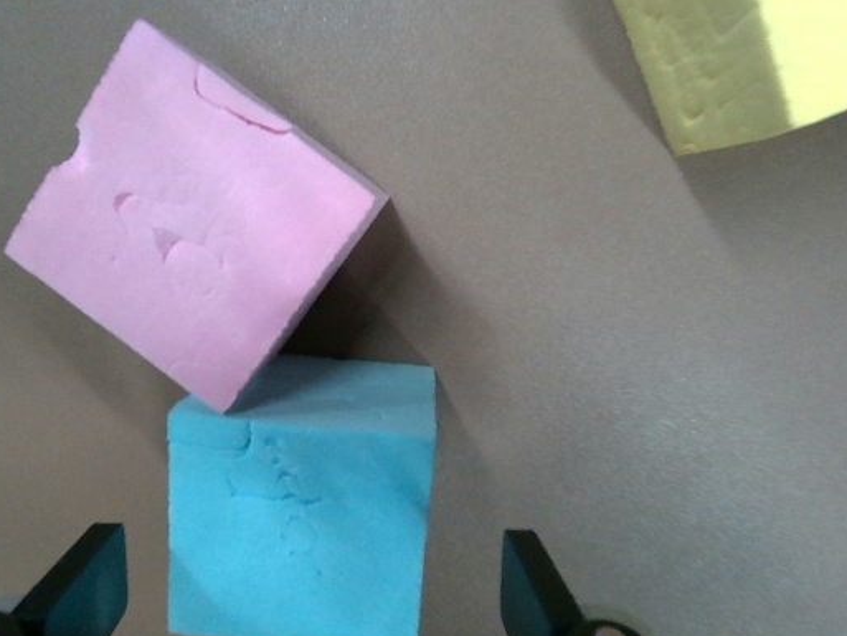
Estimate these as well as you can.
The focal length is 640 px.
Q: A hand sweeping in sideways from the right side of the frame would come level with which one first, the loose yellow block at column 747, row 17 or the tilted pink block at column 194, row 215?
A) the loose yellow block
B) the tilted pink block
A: A)
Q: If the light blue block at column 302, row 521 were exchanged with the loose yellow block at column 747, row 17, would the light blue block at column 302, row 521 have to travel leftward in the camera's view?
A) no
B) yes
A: A)
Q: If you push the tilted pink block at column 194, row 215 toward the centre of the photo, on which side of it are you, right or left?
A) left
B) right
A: A)
